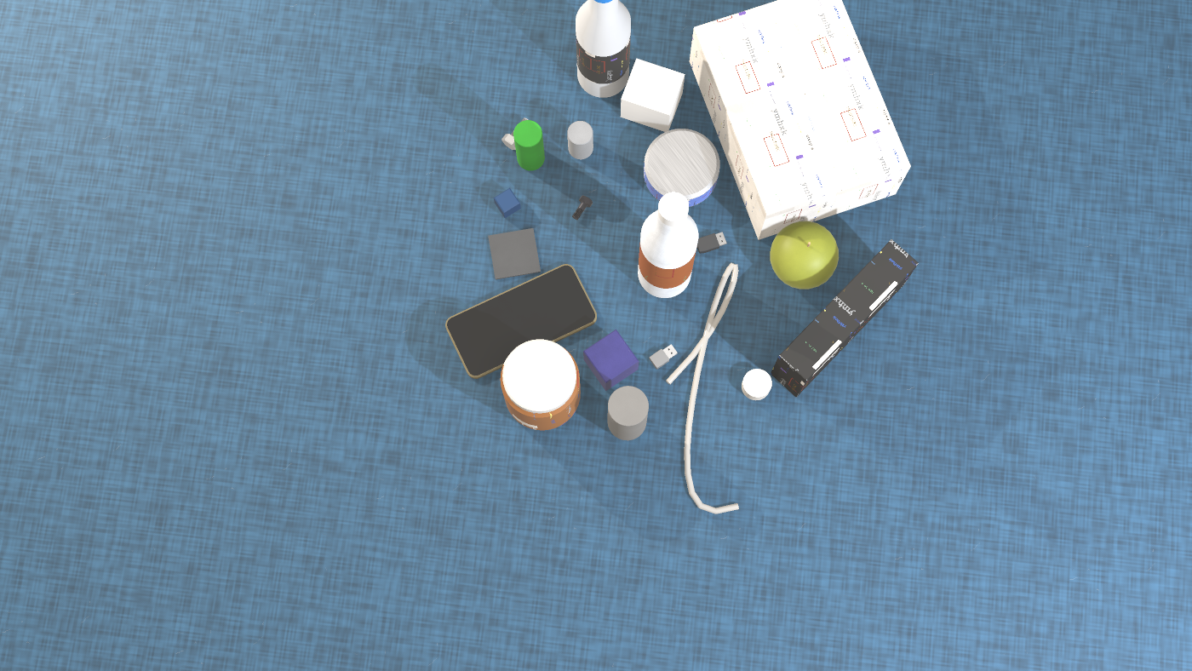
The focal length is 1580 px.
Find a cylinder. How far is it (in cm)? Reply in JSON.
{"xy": [627, 412], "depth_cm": 164.4}
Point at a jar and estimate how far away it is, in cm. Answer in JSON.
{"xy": [541, 384], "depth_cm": 163.9}
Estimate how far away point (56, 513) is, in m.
1.71
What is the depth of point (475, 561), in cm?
169.3
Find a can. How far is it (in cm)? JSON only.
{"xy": [682, 165], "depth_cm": 176.4}
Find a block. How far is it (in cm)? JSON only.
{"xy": [507, 203], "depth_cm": 176.8}
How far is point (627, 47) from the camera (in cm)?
172.2
